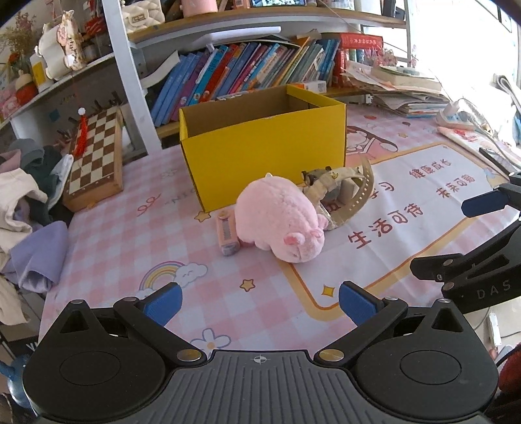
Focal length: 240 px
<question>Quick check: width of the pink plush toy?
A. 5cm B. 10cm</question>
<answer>B.</answer>
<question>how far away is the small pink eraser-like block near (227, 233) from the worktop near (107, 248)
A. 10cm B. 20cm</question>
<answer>B.</answer>
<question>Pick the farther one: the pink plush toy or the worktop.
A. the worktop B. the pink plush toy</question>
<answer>A.</answer>
